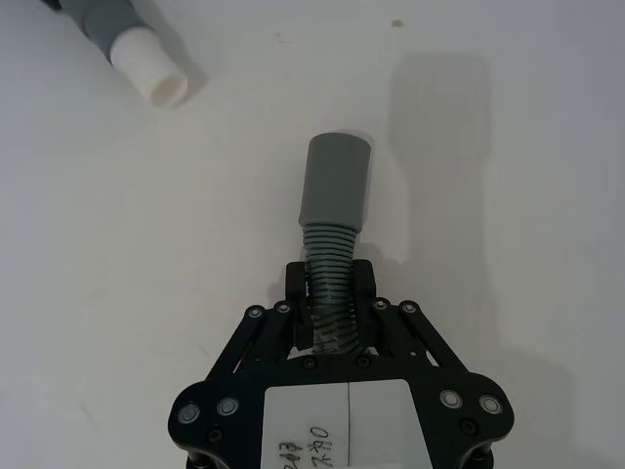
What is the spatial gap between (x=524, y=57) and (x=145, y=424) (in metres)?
0.260

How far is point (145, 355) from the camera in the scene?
191 mm

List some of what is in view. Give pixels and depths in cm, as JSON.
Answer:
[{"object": "socket", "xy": [337, 180], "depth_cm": 17.5}]

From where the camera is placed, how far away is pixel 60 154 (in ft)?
0.713

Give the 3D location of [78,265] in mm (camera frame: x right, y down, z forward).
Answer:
(-126, 17, 204)

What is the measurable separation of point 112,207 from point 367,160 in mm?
139

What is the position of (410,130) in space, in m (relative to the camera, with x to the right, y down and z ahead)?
(0.048, -0.052, 0.192)

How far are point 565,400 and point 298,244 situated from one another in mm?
136

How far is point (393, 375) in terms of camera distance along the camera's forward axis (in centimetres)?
11.2

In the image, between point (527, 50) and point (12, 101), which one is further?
point (12, 101)

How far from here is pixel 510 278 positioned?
174 mm

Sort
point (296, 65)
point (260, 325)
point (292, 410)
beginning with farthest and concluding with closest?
point (296, 65)
point (260, 325)
point (292, 410)

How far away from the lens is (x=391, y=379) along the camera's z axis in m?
0.111

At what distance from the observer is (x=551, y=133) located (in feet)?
0.598

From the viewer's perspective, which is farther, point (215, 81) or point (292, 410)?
point (215, 81)

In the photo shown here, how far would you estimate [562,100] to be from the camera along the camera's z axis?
0.604 feet

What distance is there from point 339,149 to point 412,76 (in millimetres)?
60

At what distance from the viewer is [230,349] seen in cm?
13.8
